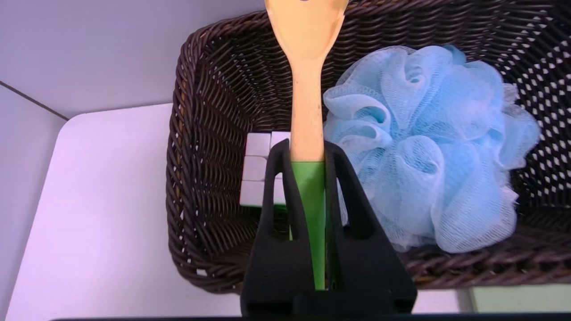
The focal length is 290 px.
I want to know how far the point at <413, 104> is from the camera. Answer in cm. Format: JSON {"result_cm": 16.0}
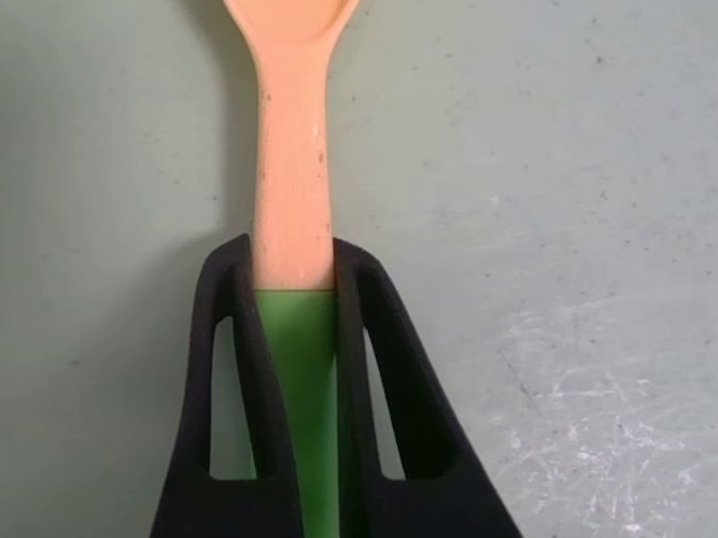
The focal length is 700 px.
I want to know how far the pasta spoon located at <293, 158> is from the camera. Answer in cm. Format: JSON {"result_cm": 11.7}
